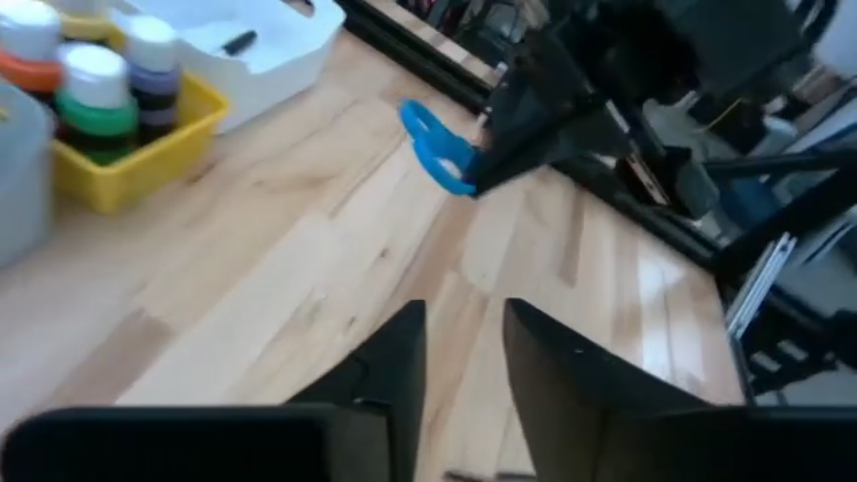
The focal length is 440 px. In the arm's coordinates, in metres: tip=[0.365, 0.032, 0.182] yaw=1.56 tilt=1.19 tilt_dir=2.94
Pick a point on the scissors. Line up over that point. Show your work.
Scissors: at (435, 145)
Going straight down, the gripper lands: below the picture
Gap right in the picture ≈ 0.002 m
Gap up in the picture ≈ 0.119 m
Picture right, in the arm's axes = (cos(yaw), sin(yaw)) = (cos(1.56), sin(1.56)) = (0.011, 1.000)
Picture up, in the arm's axes = (-sin(yaw), cos(yaw)) = (-1.000, 0.011)
Move = gap right · picture right + gap up · picture up = 0.002 · (0.011, 1.000) + 0.119 · (-1.000, 0.011) = (-0.119, 0.003) m
Goal = tip + move = (0.365, 0.032) + (-0.119, 0.003) = (0.246, 0.035) m
Length of the move = √((-0.119)² + 0.003²) = 0.119 m
Already lined up (within 0.02 m)? 0.119 ≥ 0.02, so no
